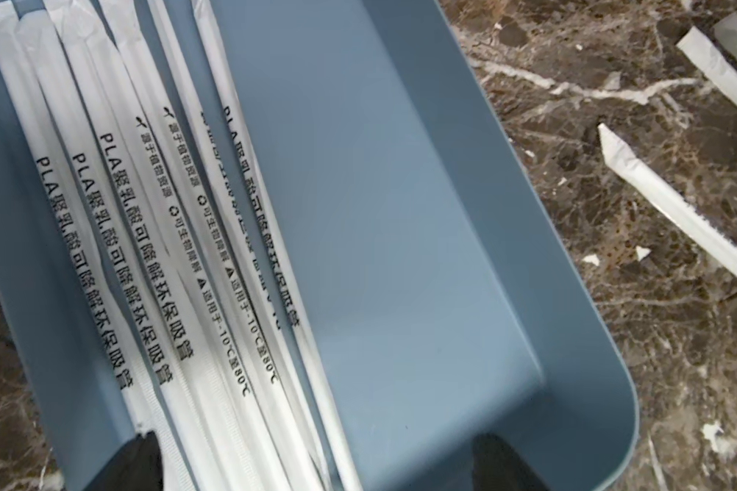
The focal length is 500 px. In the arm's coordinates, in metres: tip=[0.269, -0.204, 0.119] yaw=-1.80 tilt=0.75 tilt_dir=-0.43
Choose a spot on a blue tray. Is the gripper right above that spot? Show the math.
Blue tray: at (457, 325)
Where the gripper would land: (258, 386)
Error right in the image: about 0.087 m
Error up in the image: about 0.020 m
Image right, in the arm's axes = (cos(yaw), sin(yaw)) = (cos(-1.80), sin(-1.80)) = (-0.227, -0.974)
Image up, in the arm's axes = (-sin(yaw), cos(yaw)) = (0.974, -0.227)
Move = error right * image right + error up * image up = 0.087 * (-0.227, -0.974) + 0.020 * (0.974, -0.227) = (0.000, -0.089) m
New position = tip + move = (0.269, -0.204) + (0.000, -0.089) = (0.269, -0.293) m
Length of the move = sqrt(0.000^2 + (-0.089)^2) = 0.089 m
Lined up (within 0.02 m)? 0.089 >= 0.02, so no
